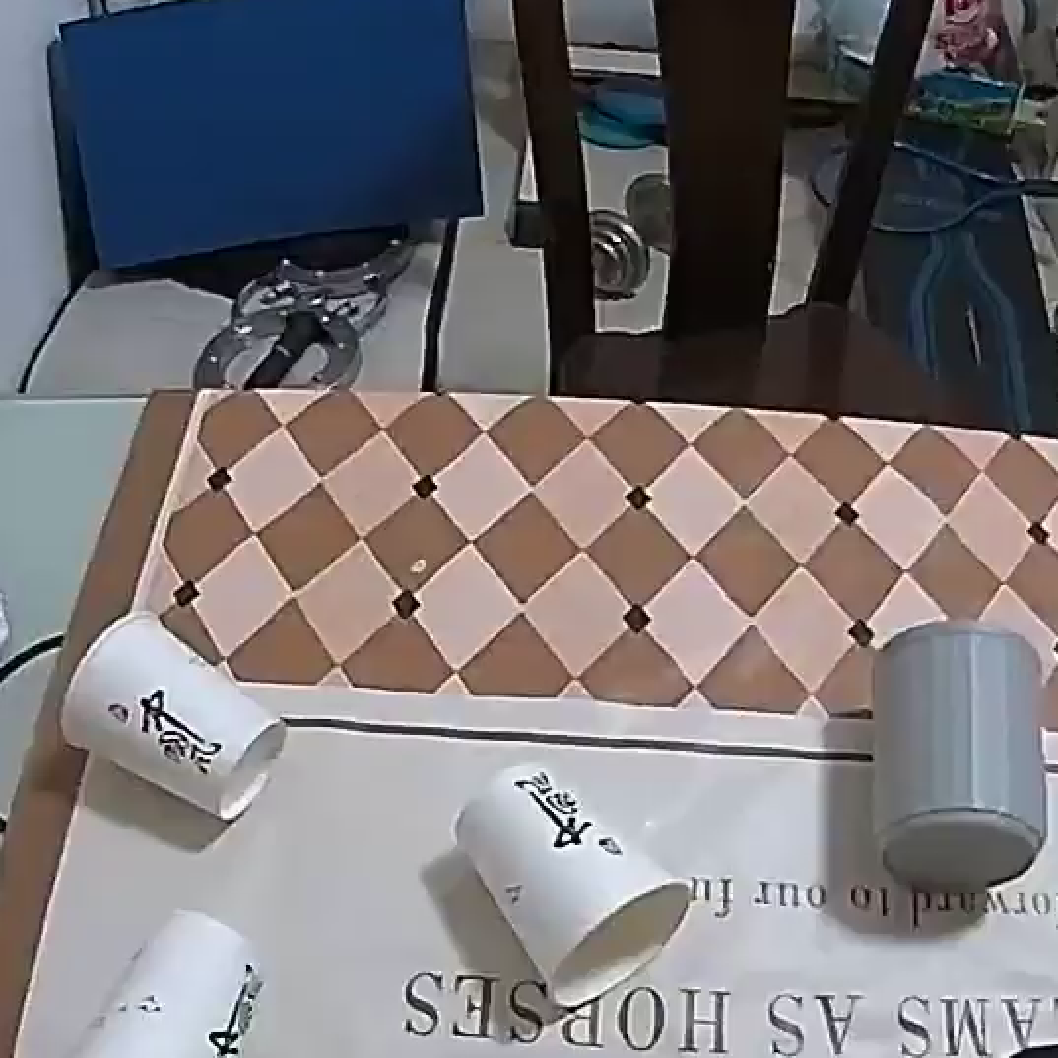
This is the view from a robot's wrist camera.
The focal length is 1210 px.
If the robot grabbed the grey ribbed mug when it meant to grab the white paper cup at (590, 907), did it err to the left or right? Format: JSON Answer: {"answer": "right"}
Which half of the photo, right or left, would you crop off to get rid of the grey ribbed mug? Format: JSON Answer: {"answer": "right"}
